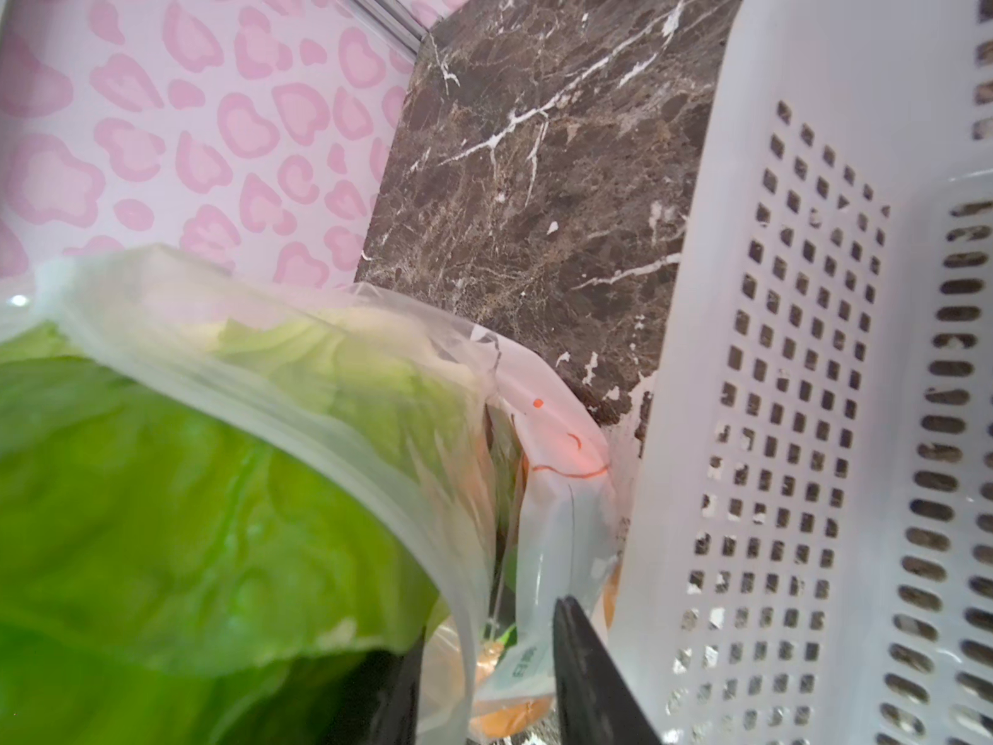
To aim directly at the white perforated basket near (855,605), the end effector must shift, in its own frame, down.
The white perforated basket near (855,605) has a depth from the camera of 6.3 inches.
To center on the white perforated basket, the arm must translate right.
